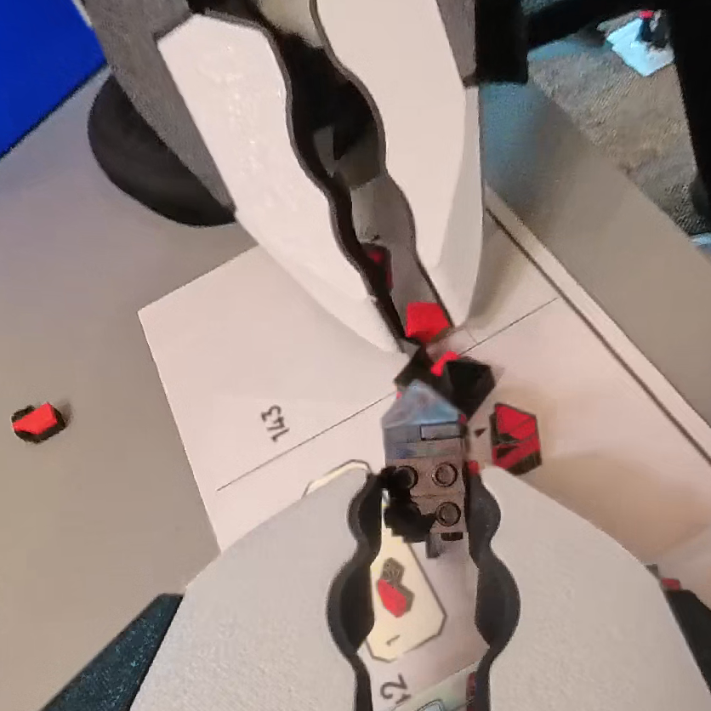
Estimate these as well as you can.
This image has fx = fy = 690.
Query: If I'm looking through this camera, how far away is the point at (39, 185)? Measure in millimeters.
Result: 350 mm.
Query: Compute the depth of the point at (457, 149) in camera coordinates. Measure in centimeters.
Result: 17.9 cm.
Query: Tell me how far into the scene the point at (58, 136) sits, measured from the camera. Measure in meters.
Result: 0.373 m.
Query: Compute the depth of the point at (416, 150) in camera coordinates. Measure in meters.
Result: 0.182 m.
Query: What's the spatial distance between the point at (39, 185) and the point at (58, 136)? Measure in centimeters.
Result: 3.5 cm.
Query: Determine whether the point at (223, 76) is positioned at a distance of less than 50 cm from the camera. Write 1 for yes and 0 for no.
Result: 1
